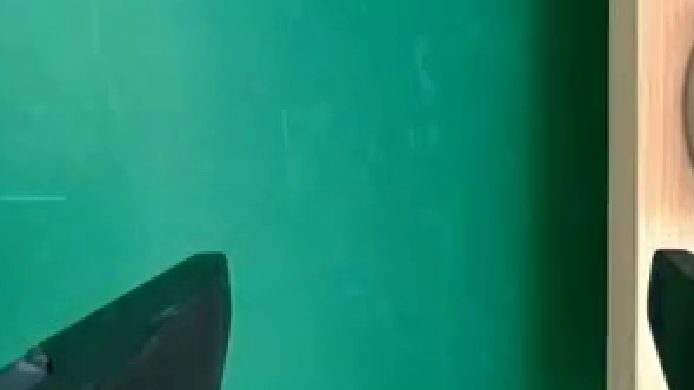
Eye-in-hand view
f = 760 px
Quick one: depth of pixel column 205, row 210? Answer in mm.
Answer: 213
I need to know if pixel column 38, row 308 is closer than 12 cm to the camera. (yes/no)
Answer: no
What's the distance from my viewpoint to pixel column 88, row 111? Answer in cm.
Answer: 19.7
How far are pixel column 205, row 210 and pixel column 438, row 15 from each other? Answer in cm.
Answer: 10.1
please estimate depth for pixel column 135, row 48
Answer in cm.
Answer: 20.2
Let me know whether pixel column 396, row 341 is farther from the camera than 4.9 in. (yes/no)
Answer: yes
